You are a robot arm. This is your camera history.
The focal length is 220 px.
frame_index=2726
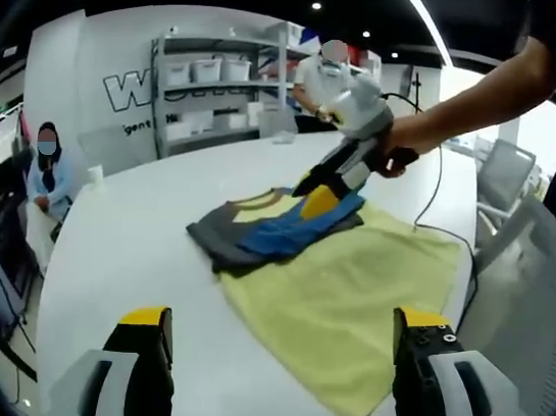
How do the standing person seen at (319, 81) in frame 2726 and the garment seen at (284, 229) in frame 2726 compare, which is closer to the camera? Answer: The garment
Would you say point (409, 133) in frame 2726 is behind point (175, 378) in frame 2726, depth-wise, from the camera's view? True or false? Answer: True
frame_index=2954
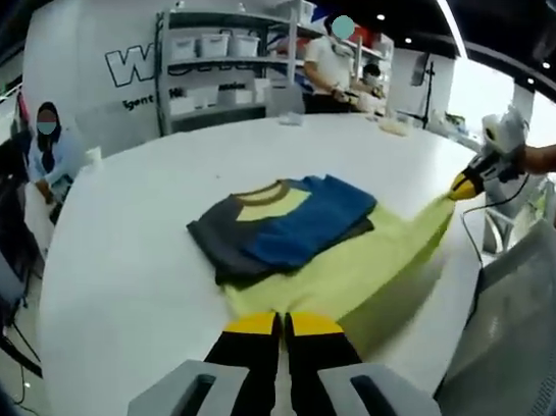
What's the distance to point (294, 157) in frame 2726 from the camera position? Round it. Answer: 86 centimeters
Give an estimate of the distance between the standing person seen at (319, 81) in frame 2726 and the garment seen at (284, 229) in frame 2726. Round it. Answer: 155 centimeters
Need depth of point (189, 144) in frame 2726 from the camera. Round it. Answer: 243 centimeters
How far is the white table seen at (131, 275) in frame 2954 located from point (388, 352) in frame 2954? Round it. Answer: 36 centimeters
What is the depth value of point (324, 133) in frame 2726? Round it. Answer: 153 centimeters
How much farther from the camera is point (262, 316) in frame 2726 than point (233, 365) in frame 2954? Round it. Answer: 16 centimeters
